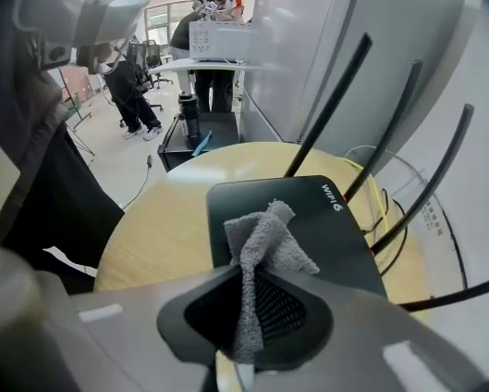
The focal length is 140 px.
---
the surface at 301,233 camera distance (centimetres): 13
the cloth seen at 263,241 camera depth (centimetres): 10
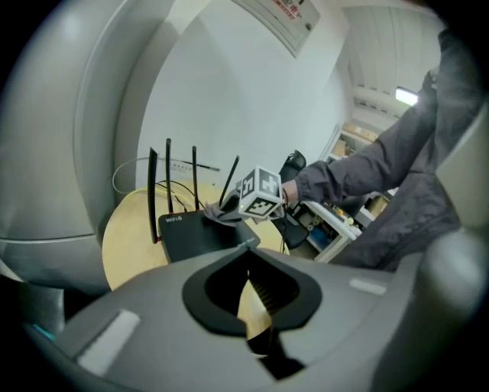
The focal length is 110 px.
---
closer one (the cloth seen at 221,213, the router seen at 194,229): router
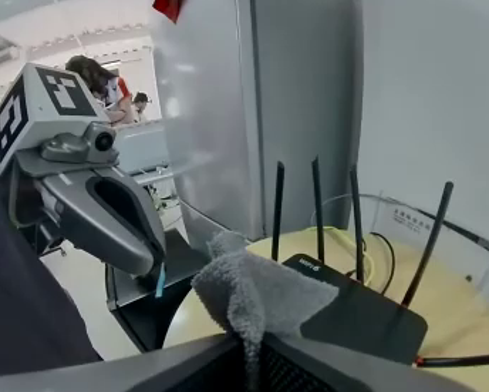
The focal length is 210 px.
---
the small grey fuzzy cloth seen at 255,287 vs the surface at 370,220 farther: surface at 370,220
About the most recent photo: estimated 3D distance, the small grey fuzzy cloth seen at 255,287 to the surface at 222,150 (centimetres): 50
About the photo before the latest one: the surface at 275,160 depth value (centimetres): 84
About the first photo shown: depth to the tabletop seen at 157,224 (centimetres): 17
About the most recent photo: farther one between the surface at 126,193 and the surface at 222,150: surface at 222,150
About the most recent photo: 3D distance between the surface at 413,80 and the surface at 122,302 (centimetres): 105
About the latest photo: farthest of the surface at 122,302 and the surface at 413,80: surface at 122,302
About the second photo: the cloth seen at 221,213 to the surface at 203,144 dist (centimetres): 37
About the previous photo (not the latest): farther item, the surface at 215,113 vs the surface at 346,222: surface at 346,222
